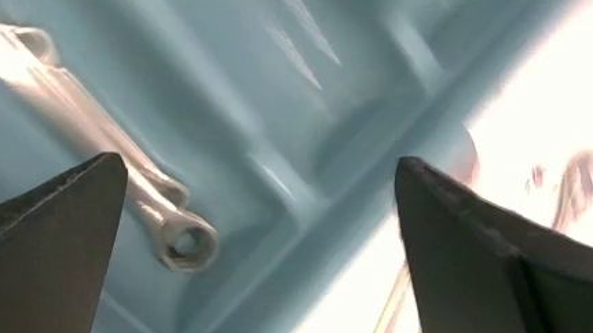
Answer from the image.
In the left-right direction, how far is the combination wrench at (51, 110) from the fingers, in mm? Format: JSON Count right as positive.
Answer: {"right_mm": -120}
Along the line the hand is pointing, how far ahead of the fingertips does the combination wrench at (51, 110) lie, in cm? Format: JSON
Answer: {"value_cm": 10.1}
